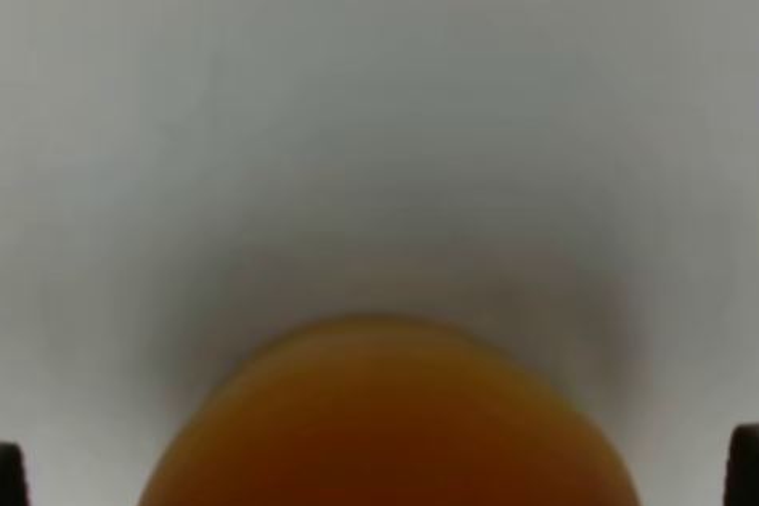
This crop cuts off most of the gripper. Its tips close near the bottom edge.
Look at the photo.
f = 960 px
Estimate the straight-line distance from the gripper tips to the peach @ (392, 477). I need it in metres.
0.013 metres.
